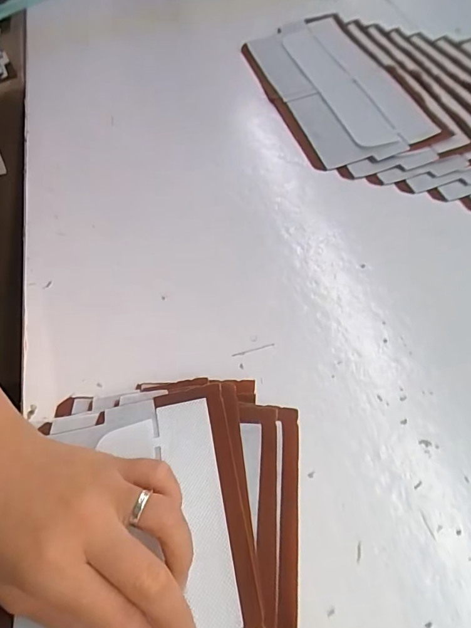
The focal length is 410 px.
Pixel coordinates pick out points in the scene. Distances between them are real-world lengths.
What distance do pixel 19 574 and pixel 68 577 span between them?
2.0cm

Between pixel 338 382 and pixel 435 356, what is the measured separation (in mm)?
67

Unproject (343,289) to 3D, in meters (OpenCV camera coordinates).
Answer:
(0.079, -0.018, 0.301)

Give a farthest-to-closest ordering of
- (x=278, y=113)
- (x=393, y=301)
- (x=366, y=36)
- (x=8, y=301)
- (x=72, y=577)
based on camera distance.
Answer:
(x=8, y=301), (x=366, y=36), (x=278, y=113), (x=393, y=301), (x=72, y=577)

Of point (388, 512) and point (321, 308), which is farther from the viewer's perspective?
point (321, 308)

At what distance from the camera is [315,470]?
0.239 meters

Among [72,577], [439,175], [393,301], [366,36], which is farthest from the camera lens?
[366,36]

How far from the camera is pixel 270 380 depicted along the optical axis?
0.888 feet

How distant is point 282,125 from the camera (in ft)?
1.312

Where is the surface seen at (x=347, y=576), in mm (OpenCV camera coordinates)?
(58, 135, 212)

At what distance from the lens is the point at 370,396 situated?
26.1cm

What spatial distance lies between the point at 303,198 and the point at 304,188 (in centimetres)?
1.2

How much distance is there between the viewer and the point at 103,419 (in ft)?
0.835

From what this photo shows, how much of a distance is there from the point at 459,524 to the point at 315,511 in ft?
0.249

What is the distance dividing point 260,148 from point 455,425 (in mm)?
286

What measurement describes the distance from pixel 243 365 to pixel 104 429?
3.73 inches

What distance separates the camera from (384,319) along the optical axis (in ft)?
0.938

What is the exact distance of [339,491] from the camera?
23.4 centimetres

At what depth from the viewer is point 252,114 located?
1.388 ft

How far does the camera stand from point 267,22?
468 millimetres

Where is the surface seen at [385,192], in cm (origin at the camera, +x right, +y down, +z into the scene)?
(12.6, -10.1, 34.6)

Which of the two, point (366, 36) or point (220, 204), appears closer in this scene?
point (220, 204)

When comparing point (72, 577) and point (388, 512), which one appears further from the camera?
point (388, 512)
